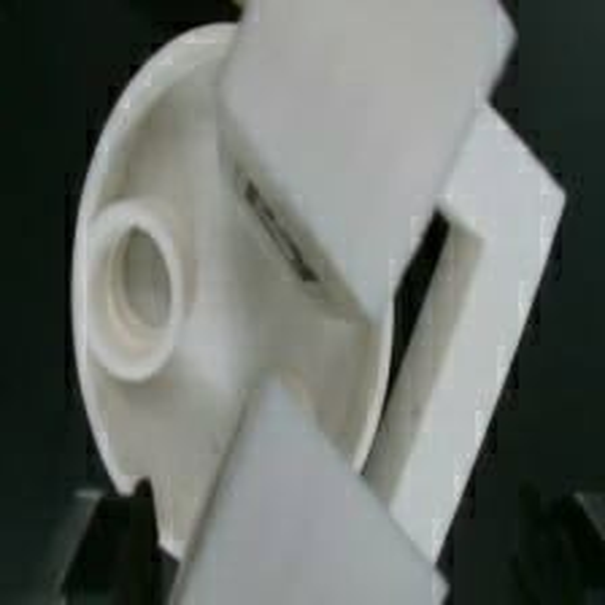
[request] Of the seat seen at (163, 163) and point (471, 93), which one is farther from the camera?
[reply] The seat seen at (163, 163) is the farther one.
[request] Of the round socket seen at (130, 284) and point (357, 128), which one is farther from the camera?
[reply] The round socket seen at (130, 284) is the farther one.
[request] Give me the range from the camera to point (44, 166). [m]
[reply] Roughly 0.158 m from the viewpoint.
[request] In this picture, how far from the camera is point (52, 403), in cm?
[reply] Roughly 16.7 cm from the viewpoint.
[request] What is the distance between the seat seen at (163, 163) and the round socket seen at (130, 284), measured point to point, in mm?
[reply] Close to 29 mm.
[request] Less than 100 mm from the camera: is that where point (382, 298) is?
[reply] yes
